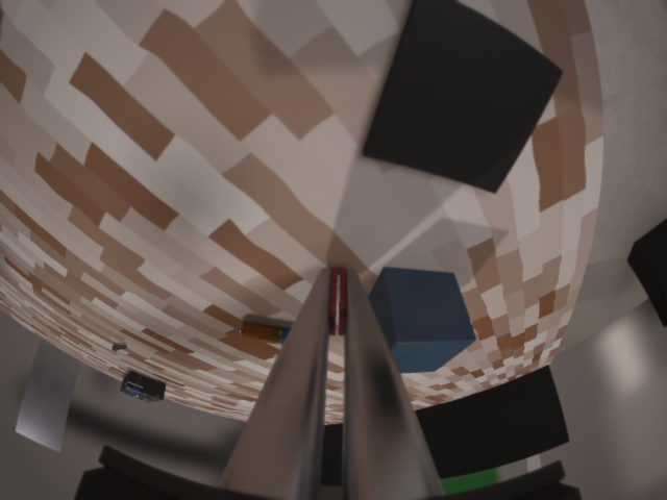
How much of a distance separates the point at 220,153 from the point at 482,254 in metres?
0.116

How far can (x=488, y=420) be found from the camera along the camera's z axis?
411mm

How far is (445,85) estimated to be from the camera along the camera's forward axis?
60 mm

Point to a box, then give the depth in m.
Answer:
[143,388], 0.263 m

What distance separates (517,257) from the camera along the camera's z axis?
119mm

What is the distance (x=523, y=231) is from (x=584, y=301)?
2820 millimetres

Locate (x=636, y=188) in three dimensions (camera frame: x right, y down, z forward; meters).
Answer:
(1.738, -0.356, 0.847)

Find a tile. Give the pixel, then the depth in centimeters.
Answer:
(460, 96), 6.2 centimeters

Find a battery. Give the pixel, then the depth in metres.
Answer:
[264, 332], 0.147 metres

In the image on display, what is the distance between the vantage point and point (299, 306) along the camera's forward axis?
14.1 centimetres

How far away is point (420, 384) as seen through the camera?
281 mm

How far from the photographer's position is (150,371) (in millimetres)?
252

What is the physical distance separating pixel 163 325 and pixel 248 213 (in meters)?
0.128

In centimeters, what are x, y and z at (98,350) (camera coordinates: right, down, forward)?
(-27.3, 11.7, 22.1)

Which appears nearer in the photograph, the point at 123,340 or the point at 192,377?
the point at 123,340

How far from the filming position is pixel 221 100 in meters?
0.064

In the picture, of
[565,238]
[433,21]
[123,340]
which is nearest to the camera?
[433,21]

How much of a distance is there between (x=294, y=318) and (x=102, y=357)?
0.300 meters

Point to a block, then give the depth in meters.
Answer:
(421, 317), 0.103 meters

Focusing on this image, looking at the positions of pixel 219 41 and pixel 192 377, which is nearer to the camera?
pixel 219 41

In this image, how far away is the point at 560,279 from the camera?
0.138 meters
